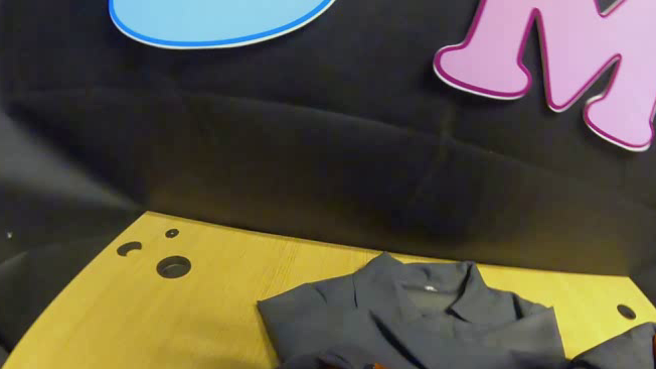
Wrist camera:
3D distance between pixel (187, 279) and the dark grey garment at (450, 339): 36.4cm.
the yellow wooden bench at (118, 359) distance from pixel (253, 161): 32.8cm.
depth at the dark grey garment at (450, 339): 33.0cm.
